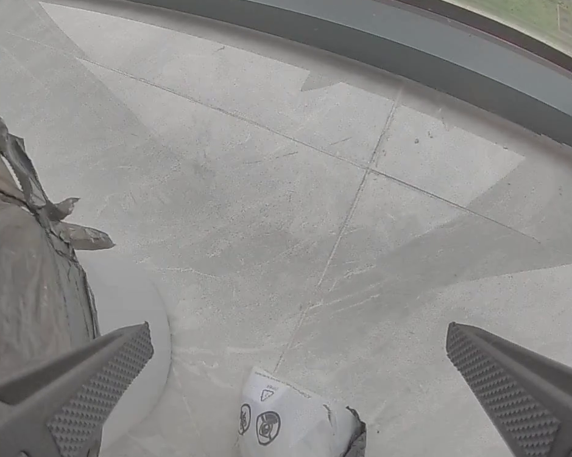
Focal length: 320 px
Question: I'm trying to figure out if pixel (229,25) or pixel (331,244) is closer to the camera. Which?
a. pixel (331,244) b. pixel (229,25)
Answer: a.

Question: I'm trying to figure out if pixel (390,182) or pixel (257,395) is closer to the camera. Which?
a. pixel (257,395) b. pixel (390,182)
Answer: a.

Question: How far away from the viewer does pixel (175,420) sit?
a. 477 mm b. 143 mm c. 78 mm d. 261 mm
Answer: d.

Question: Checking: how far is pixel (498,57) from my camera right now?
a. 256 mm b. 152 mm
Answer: a.

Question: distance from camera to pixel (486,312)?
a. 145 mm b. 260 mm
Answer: b.

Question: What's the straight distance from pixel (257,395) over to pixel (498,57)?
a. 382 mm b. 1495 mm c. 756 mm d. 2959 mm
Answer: a.

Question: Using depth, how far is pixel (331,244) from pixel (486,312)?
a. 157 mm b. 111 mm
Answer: a.

